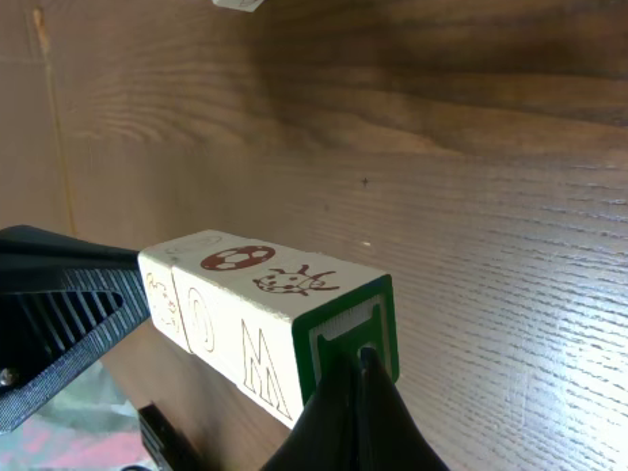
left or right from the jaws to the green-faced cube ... left
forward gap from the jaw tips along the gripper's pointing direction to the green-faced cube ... 0.8 cm
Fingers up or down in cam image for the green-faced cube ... up
